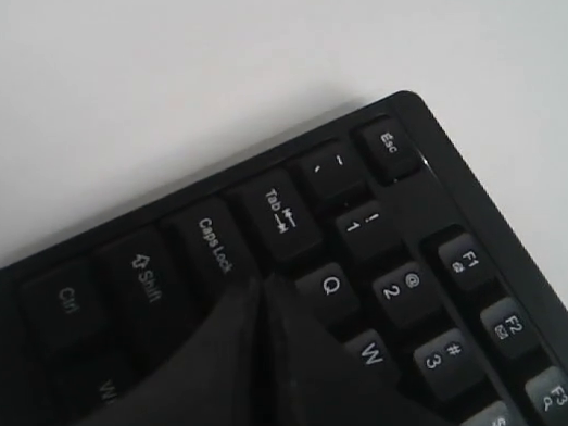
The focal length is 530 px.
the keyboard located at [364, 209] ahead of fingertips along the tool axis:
33mm
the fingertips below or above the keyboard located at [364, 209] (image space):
Below
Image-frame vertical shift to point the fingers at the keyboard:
Up
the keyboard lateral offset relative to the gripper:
Right by 29mm
